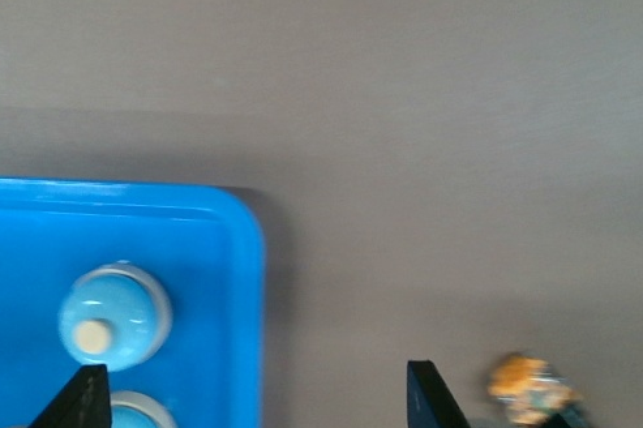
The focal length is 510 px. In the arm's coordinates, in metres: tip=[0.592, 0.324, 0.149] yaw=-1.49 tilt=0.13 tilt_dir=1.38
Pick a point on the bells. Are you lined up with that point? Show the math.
Bells: at (114, 315)
Spot straight below the gripper: (301, 263)
Offset right in the image: about -0.105 m
Offset up in the image: about -0.023 m
Image right, in the arm's axes = (cos(yaw), sin(yaw)) = (cos(-1.49), sin(-1.49)) = (0.081, -0.997)
Image up, in the arm's axes = (-sin(yaw), cos(yaw)) = (0.997, 0.081)
Move = offset right * image right + offset up * image up = -0.105 * (0.081, -0.997) + (-0.023) * (0.997, 0.081) = (-0.031, 0.103) m
New position = tip + move = (0.592, 0.324) + (-0.031, 0.103) = (0.561, 0.427) m
Distance to move = sqrt((-0.031)^2 + 0.103^2) = 0.108 m
Lined up (within 0.02 m)? 0.108 >= 0.02, so no
